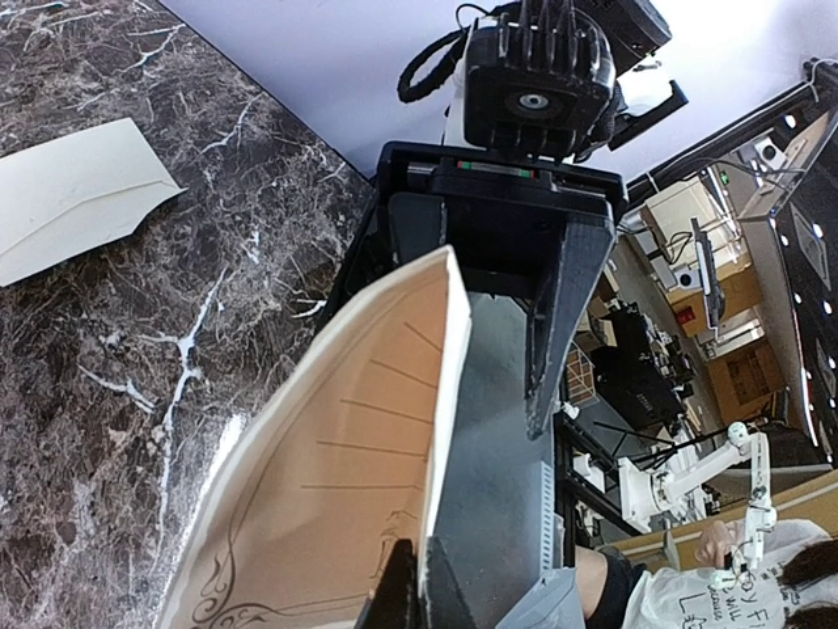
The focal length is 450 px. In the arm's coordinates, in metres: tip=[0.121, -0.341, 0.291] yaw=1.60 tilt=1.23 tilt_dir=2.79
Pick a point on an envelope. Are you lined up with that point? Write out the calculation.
Envelope: pixel (80, 190)
Spot straight below the gripper: (137, 559)
Error right in the image: about -0.154 m
Error up in the image: about 0.279 m
Image right, in the arm's axes = (cos(yaw), sin(yaw)) = (cos(1.60), sin(1.60)) = (-0.029, 1.000)
Image up, in the arm's axes = (-sin(yaw), cos(yaw)) = (-1.000, -0.029)
Move = error right * image right + error up * image up = -0.154 * (-0.029, 1.000) + 0.279 * (-1.000, -0.029) = (-0.275, -0.162) m
Goal = tip + move = (0.121, -0.341) + (-0.275, -0.162) = (-0.154, -0.503) m
Distance to move = sqrt((-0.275)^2 + (-0.162)^2) = 0.319 m
Lined up (within 0.02 m)? 0.319 >= 0.02, so no
